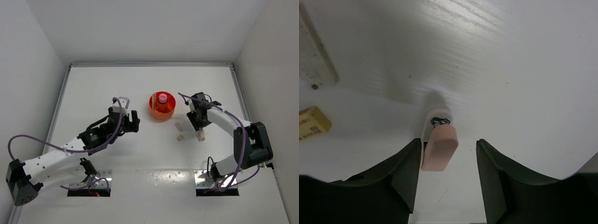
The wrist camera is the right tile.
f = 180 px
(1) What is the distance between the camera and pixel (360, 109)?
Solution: 0.161 meters
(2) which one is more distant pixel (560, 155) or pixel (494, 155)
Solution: Pixel (560, 155)
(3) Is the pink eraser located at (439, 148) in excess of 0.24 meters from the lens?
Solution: Nope
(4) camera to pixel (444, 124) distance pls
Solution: 0.161 meters
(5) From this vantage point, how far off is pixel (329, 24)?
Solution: 0.121 meters
